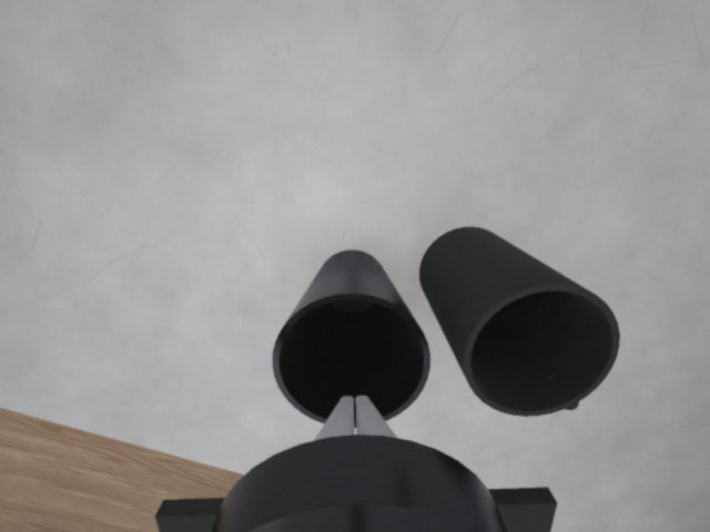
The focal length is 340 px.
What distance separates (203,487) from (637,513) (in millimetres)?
1228

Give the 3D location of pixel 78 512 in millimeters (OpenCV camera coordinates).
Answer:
(-956, 852, 1169)

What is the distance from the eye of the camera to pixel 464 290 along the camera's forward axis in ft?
0.537

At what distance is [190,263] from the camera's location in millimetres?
241

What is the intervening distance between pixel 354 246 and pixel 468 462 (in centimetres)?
22.7

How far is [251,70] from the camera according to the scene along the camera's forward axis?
0.661 ft

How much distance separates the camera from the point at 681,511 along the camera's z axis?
32.7 cm

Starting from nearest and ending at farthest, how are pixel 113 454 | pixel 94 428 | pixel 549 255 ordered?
pixel 549 255
pixel 94 428
pixel 113 454

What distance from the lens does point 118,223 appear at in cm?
23.1

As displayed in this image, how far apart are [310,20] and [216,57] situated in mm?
58

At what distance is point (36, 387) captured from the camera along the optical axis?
0.902 feet

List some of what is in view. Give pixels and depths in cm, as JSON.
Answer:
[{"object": "mug", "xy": [524, 337], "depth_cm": 20.1}, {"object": "cup", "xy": [351, 343], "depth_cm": 21.8}]

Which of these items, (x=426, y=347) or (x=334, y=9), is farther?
(x=334, y=9)

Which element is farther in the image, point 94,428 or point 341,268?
point 94,428

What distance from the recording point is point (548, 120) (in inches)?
8.33

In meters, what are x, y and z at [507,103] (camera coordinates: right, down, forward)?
(0.094, -0.100, 0.208)

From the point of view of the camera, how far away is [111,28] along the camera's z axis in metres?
0.194

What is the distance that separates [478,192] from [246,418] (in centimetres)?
25.7
